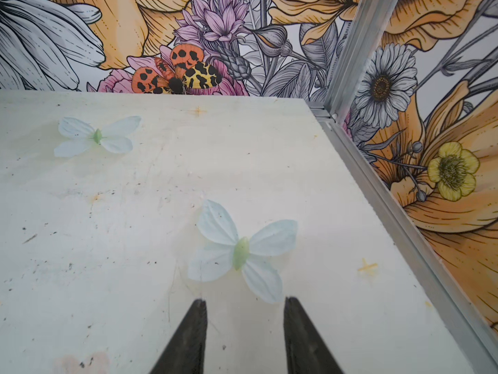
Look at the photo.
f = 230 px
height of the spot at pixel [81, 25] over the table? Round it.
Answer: 3 inches
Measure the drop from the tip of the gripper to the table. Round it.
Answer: 4 inches
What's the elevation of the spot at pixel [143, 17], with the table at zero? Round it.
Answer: 4 inches
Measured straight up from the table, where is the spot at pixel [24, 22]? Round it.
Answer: 3 inches
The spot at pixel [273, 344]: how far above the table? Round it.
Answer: 0 inches
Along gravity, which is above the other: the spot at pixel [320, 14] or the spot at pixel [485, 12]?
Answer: the spot at pixel [485, 12]
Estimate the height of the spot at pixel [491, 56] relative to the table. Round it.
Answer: 6 inches
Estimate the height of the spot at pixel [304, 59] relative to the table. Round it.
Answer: 2 inches
